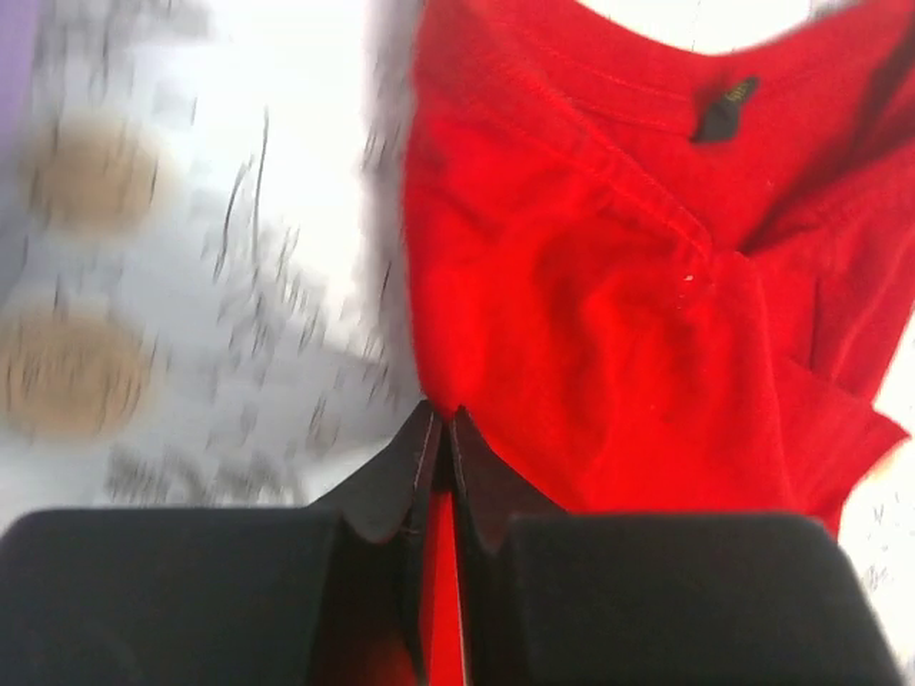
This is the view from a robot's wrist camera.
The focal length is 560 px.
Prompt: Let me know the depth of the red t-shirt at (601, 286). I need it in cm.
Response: Close to 15.7 cm.

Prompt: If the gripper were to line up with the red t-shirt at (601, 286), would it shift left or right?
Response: My answer: right.

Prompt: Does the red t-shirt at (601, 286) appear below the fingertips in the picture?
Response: No.

